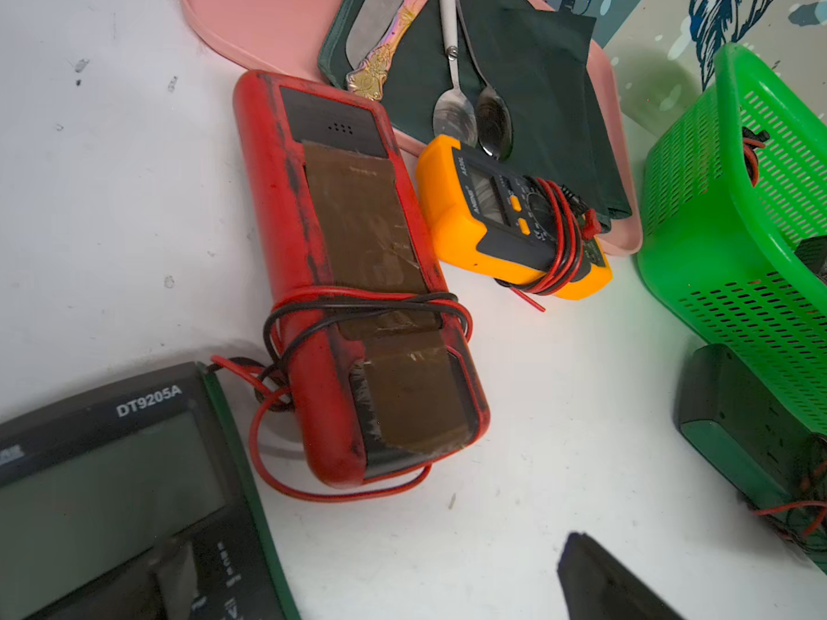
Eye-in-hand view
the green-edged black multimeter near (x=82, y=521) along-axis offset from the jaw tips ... 0.8 in.
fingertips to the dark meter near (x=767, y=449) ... 13.4 in.
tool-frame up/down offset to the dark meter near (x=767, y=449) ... Down 4.3 in.
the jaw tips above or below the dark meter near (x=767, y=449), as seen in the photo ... Below.
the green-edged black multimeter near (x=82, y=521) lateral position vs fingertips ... Left 3.6 in.
